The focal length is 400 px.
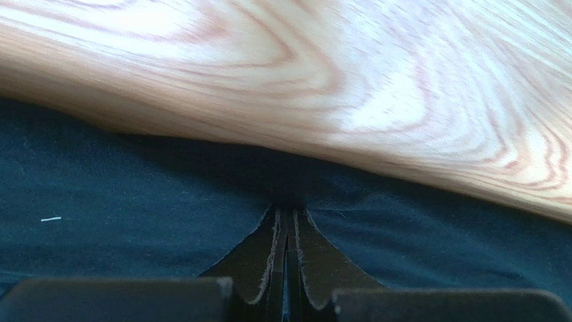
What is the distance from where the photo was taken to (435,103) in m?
0.119

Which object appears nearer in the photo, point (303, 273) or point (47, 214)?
point (303, 273)

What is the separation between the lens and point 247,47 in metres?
0.104

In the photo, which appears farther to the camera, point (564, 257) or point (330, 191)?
point (564, 257)

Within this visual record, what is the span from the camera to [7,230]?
0.142m

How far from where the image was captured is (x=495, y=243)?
0.164 meters

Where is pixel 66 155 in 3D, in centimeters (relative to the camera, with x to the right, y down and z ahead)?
(-6.8, -0.2, 12.1)

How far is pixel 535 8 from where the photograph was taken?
9.7 centimetres

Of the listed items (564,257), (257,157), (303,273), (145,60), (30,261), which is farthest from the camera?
(564,257)

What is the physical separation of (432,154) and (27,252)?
155mm

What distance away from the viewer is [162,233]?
15.0cm

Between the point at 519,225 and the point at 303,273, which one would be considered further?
the point at 519,225

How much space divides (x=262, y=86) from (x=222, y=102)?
0.013 meters

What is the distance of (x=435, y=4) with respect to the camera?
0.096 meters

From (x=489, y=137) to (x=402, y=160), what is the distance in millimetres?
29

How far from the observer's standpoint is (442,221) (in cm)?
15.3

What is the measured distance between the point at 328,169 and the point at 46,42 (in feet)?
0.299

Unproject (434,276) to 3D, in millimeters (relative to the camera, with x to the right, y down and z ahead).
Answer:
(67, 52, 178)

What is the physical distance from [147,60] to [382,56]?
6.4cm

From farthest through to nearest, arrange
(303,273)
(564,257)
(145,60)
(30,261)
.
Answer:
(564,257) → (30,261) → (145,60) → (303,273)

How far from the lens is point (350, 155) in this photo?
136 millimetres

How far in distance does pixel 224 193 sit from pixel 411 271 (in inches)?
3.68

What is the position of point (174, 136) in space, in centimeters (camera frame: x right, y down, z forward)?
(-3.6, -0.8, 12.8)
